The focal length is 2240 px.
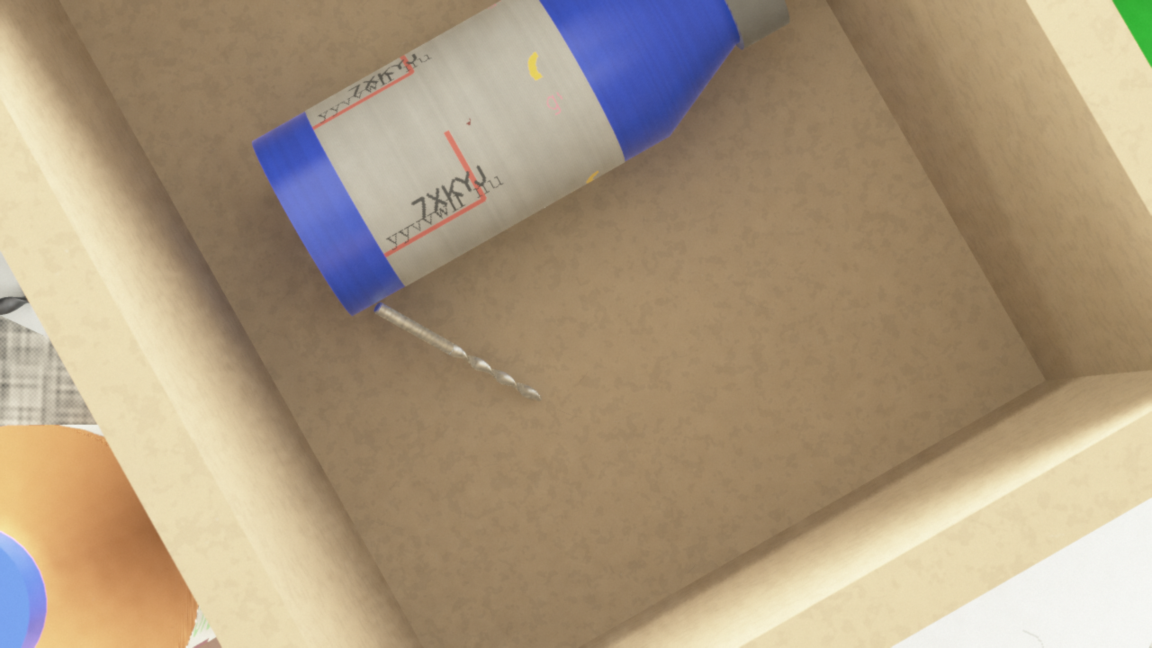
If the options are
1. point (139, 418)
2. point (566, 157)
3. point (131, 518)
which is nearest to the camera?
point (139, 418)

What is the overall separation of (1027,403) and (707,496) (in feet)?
0.280

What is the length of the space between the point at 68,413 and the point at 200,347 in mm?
111

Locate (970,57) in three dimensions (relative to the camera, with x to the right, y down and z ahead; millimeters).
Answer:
(83, -56, 472)

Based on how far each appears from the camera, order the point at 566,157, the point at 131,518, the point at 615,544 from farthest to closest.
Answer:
1. the point at 615,544
2. the point at 566,157
3. the point at 131,518

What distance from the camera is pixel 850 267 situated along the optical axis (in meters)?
0.577

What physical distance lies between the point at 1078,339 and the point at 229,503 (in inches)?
8.31

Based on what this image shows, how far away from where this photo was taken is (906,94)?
0.549 m

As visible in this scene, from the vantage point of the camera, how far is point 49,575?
16.51 inches

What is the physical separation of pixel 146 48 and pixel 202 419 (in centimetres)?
17.8

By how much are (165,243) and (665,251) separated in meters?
0.132

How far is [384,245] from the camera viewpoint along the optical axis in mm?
533

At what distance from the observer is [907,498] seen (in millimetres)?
489

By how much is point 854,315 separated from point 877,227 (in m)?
0.024

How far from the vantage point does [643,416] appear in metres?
0.575

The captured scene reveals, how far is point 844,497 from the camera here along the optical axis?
56.9cm

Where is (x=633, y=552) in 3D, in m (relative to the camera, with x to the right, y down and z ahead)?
(0.015, 0.058, 0.574)

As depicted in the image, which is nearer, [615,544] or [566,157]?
[566,157]

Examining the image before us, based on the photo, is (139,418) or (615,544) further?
(615,544)

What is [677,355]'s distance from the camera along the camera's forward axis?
576 mm

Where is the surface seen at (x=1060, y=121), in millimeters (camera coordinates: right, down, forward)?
(94, -39, 433)

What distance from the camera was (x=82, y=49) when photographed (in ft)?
1.872
